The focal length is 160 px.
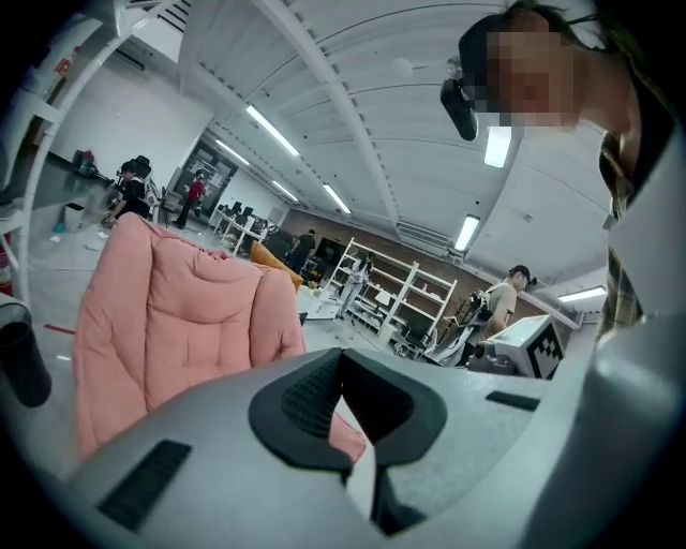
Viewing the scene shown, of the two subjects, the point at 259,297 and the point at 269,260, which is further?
the point at 269,260

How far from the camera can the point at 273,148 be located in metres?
3.098

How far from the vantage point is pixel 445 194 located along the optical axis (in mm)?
2201

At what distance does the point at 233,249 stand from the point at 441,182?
453.6 cm

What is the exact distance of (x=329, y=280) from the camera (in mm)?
4269

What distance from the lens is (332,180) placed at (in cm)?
360.5

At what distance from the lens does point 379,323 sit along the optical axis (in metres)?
3.684

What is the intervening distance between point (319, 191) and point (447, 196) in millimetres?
3300

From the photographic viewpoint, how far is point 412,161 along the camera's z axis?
195.0cm

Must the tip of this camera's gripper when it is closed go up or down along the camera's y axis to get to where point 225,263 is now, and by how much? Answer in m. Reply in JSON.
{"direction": "up", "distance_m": 0.080}

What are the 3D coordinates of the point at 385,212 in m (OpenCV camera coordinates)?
(1.123, -1.479, 3.857)

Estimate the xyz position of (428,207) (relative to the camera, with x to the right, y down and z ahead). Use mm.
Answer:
(1692, -1239, 2783)

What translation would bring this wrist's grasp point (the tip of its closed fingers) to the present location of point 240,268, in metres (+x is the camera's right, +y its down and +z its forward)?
(-0.354, -0.063, 0.397)

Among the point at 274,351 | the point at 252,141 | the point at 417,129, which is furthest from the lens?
the point at 252,141

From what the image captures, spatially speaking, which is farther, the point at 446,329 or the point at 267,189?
the point at 267,189

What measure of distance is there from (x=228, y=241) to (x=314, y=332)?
338.1 centimetres

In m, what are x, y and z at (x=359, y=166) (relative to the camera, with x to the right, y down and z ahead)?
(0.348, -1.927, 2.655)

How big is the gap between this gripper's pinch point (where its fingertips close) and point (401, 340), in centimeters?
370.1

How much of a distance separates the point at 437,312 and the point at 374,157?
3392 millimetres

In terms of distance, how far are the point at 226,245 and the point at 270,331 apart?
13.952 feet

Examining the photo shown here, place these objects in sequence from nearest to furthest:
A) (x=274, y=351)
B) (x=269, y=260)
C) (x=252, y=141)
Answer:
(x=274, y=351), (x=269, y=260), (x=252, y=141)

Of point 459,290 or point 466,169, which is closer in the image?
point 466,169

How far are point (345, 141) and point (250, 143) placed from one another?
2.846 metres

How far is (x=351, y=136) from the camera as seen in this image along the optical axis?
201.5 cm

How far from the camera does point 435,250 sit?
12.013 feet

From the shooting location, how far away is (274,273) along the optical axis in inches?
25.12

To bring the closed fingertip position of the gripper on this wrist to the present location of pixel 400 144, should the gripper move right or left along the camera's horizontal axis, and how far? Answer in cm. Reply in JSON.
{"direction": "right", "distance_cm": 79.1}
